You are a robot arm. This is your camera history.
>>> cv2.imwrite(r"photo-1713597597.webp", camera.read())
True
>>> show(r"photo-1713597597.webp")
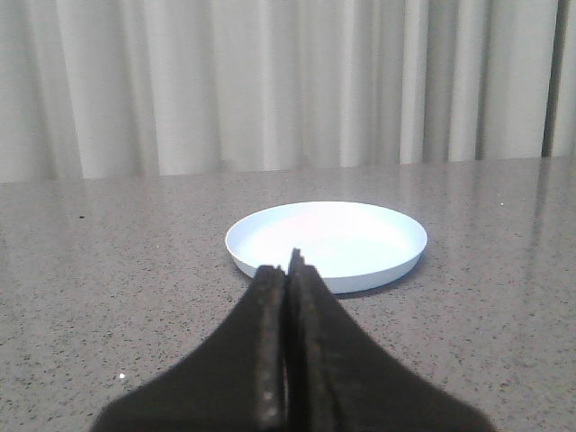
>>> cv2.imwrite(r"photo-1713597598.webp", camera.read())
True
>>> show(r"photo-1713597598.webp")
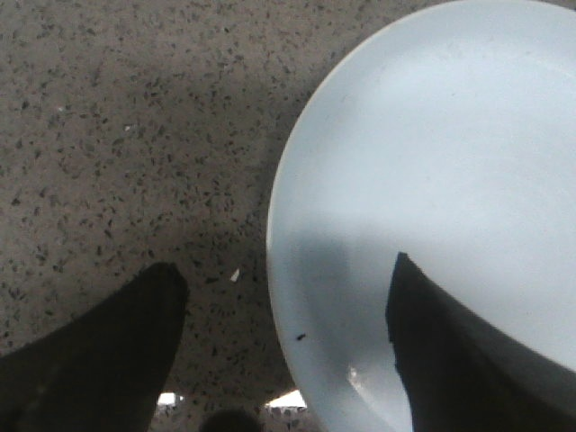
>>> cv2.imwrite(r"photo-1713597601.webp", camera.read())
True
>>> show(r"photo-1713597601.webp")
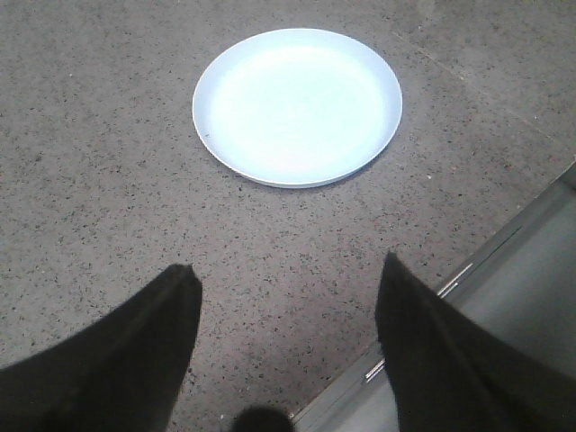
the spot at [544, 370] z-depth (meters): 0.07
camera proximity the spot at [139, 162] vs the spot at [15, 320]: spot at [15, 320]
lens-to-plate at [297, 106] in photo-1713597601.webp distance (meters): 0.41
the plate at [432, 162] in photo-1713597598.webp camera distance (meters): 0.18
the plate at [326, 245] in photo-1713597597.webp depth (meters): 0.44
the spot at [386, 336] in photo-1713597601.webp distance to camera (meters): 0.11
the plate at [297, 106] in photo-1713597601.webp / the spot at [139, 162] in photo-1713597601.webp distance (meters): 0.15
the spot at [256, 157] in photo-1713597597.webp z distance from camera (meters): 0.77
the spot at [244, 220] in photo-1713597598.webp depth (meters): 0.17
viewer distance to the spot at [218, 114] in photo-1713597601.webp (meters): 0.40
